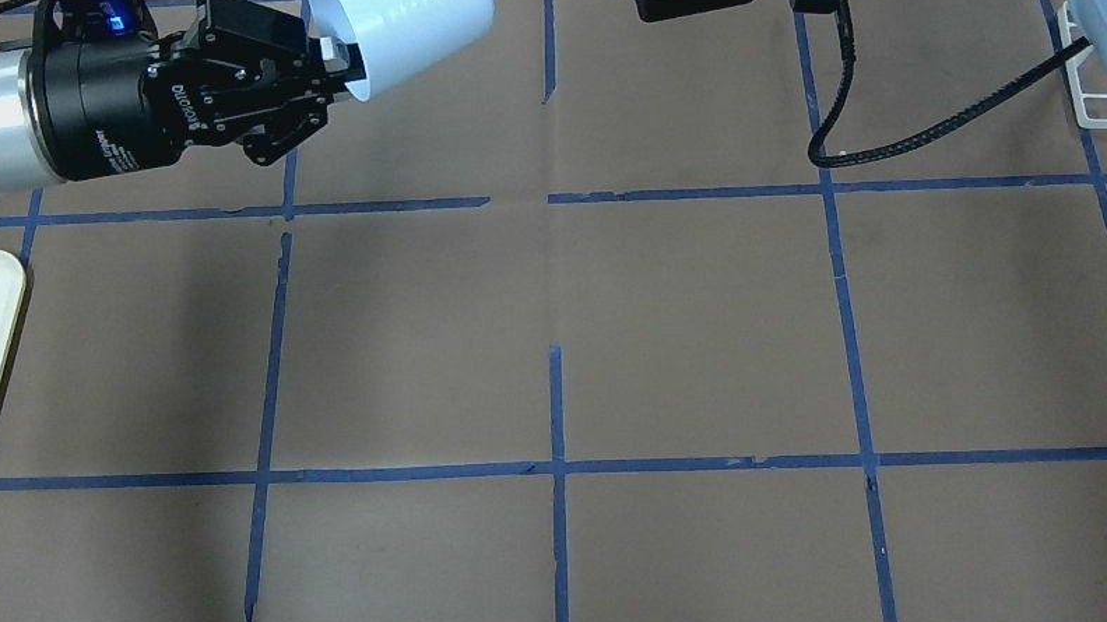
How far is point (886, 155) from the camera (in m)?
0.878
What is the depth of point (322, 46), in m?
0.536
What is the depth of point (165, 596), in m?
0.760
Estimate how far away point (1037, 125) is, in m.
0.888
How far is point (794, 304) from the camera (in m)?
0.832
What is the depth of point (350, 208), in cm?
89.4
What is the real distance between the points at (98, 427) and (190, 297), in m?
0.130
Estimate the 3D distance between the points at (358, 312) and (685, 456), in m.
0.302
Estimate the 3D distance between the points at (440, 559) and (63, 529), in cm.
30.7
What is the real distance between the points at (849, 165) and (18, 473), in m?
0.754
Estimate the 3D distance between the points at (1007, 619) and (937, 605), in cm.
4.9
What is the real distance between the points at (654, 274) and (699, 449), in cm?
15.3
